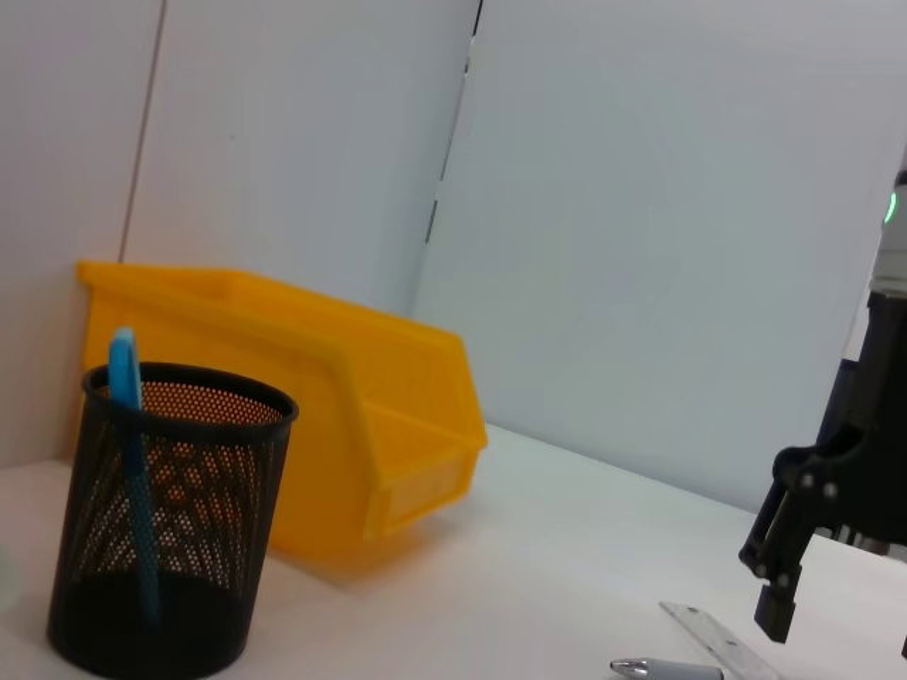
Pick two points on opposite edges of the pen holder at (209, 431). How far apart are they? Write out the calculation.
Real span ~ 7.3 cm
Opposite edges: (67, 509), (266, 538)
Apparent span = sqrt((266 - 67)**2 + (538 - 509)**2) = 201 px
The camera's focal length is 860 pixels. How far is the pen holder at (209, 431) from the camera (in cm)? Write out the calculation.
Depth = focal length * real span / apparent span = 860 * 7.3 / 201 = 31.2 cm
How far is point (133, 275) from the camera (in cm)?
51.4
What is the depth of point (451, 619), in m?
0.426
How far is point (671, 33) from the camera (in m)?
0.777
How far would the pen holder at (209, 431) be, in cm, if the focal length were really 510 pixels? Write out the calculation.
Depth = focal length * real span / apparent span = 510 * 7.3 / 201 = 18.5 cm
